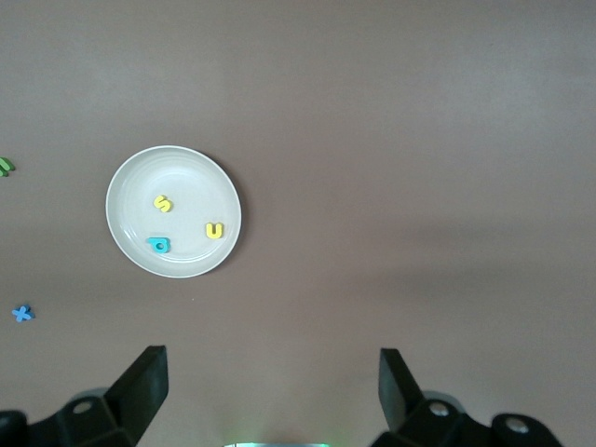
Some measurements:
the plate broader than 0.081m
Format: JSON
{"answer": true}

